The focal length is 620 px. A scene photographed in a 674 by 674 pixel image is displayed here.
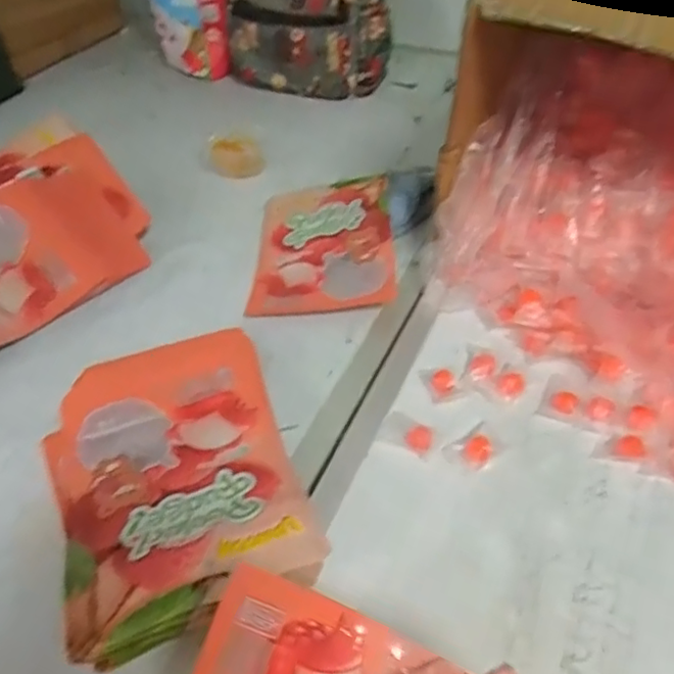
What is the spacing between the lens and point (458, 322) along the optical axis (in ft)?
2.043

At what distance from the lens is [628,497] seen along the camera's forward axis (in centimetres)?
48.2

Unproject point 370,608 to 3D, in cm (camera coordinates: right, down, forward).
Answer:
(2.3, 18.9, 44.1)

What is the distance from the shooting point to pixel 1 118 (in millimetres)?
1082

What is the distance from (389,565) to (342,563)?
35 mm

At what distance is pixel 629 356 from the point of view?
534 millimetres

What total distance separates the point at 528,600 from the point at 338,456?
7.05 inches

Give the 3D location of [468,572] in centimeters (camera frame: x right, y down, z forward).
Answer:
(9.5, 17.0, 45.8)

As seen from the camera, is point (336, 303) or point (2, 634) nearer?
point (2, 634)

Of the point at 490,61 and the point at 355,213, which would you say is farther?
the point at 355,213

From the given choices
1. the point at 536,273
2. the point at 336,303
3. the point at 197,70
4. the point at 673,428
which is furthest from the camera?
the point at 197,70

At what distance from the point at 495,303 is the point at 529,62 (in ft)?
0.779

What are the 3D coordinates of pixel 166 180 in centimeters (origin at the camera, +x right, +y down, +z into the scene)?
(-37.0, -34.1, 134.5)

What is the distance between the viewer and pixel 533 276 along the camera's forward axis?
57.9cm

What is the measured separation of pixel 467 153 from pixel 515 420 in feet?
0.863

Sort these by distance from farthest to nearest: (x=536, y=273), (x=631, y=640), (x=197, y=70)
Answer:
(x=197, y=70), (x=536, y=273), (x=631, y=640)

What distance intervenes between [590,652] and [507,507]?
0.361 ft

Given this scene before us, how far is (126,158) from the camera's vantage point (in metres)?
1.285

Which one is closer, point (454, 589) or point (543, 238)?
point (454, 589)

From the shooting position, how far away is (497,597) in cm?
44.3

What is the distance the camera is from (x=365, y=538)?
18.81 inches

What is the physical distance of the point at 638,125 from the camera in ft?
1.926

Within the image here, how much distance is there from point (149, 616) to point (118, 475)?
0.129 m
